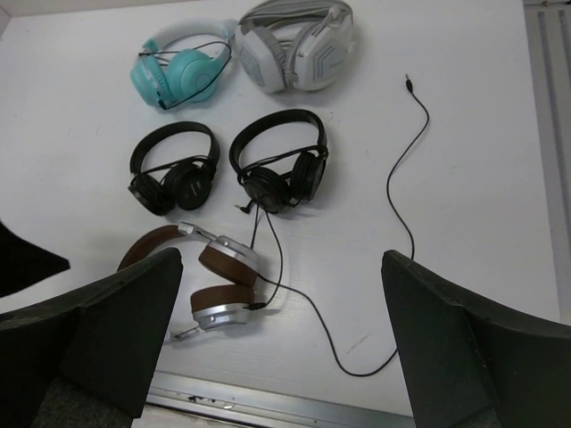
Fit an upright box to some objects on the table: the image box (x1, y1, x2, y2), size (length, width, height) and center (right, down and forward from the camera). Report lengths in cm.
1. black headphones: [229, 109, 328, 213], [17.1, 13.5, 6.6], [-0.6, -8.7, 51.0] cm
2. black headphones: [128, 121, 220, 216], [16.8, 14.2, 6.6], [-17.1, -8.3, 54.6] cm

